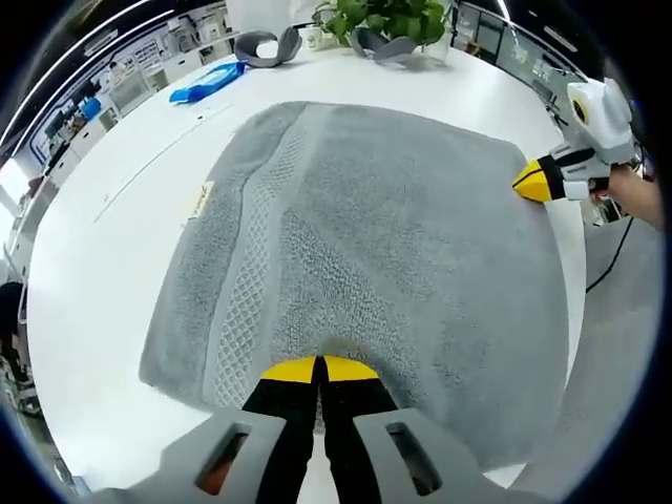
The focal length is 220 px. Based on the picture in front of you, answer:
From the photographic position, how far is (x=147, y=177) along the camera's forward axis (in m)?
0.210

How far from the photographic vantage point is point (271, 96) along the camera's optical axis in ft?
0.906

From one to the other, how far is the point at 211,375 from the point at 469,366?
0.530ft

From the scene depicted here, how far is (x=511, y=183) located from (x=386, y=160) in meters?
0.159

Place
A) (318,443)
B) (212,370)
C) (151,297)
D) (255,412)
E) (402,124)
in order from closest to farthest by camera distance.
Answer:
(255,412) → (318,443) → (212,370) → (151,297) → (402,124)

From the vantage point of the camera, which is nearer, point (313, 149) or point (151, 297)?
point (151, 297)

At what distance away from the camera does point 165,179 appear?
203 millimetres

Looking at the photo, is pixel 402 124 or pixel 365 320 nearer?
pixel 365 320

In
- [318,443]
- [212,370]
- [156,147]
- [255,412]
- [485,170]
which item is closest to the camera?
[255,412]

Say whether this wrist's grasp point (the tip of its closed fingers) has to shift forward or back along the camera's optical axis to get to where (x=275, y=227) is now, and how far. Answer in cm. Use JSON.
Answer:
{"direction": "forward", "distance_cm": 3.1}

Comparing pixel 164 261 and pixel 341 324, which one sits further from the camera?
pixel 164 261

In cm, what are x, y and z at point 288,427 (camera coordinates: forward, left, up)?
(5.1, 1.2, -5.2)

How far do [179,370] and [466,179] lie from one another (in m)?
0.290

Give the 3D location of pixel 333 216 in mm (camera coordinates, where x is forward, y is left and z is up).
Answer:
(159, -3, 28)

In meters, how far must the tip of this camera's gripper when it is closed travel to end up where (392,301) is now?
0.047

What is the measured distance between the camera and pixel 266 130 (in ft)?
0.681

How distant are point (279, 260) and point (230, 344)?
62 mm

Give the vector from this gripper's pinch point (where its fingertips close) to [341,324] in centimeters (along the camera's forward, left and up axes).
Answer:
(0.1, -1.0, 1.0)

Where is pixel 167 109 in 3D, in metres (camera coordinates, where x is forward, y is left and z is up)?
(0.328, 0.374, 0.339)

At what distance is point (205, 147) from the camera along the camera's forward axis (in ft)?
0.725

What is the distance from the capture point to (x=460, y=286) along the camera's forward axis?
0.440ft

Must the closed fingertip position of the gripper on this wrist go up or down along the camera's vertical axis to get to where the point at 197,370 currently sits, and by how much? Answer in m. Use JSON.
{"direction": "down", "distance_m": 0.022}

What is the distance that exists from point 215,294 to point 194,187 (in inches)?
4.99

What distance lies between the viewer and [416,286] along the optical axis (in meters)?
0.135

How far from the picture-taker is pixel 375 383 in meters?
0.075

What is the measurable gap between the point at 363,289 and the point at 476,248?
0.323ft

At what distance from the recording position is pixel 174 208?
0.179 m
